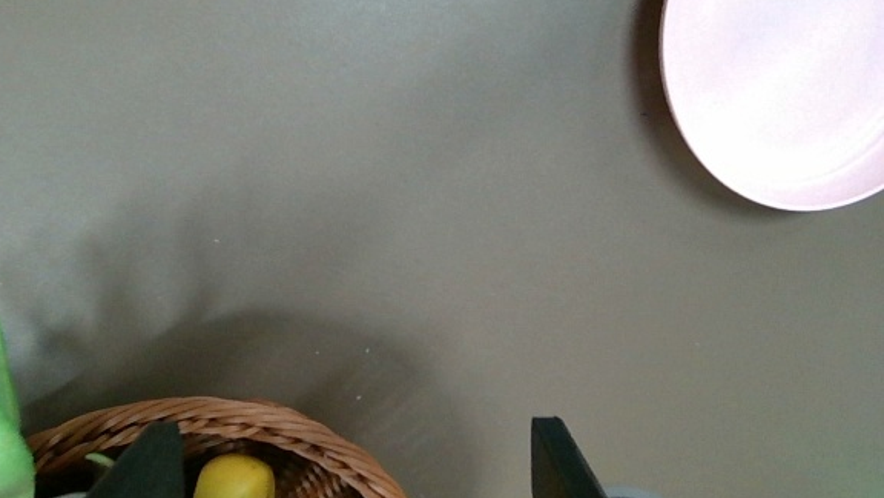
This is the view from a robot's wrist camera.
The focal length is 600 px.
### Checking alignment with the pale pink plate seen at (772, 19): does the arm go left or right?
Right

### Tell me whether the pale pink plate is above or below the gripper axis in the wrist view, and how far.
15.0 cm up

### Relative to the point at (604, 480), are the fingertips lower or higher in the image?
Higher

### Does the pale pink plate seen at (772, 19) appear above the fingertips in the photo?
Yes

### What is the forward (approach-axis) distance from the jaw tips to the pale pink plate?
Approximately 18.9 cm

